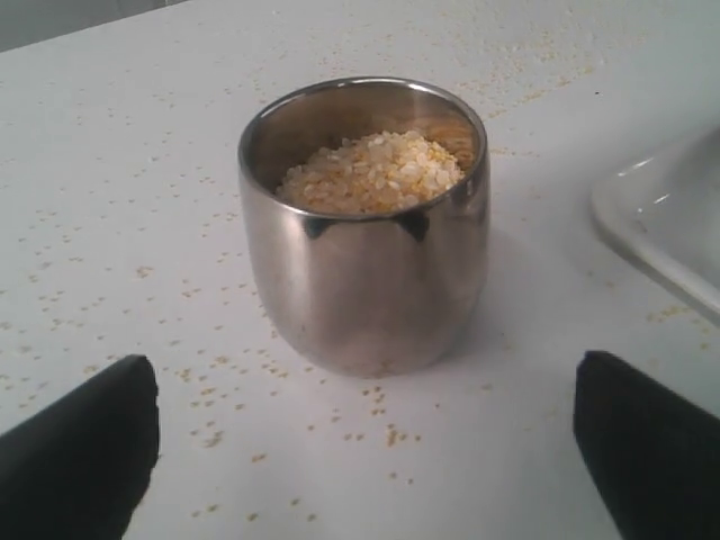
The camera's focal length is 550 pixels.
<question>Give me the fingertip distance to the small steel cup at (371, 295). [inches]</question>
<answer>about 1.3in</answer>
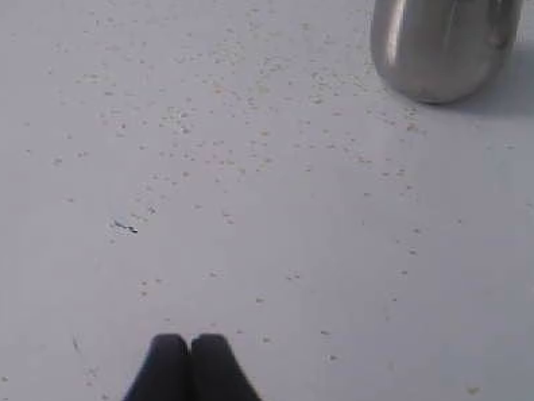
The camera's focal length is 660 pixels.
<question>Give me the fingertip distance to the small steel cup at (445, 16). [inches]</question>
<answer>about 10.8in</answer>
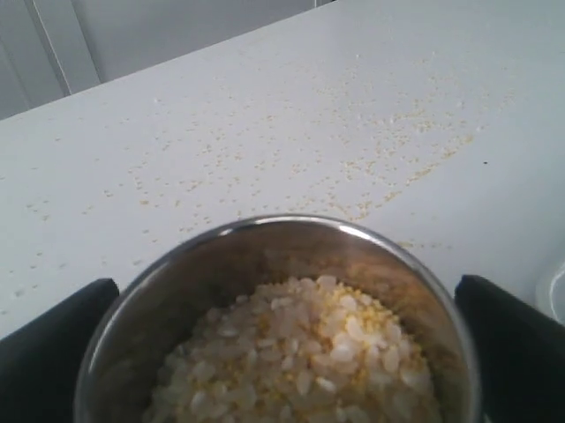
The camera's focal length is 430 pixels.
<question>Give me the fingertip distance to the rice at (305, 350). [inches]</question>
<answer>about 0.7in</answer>
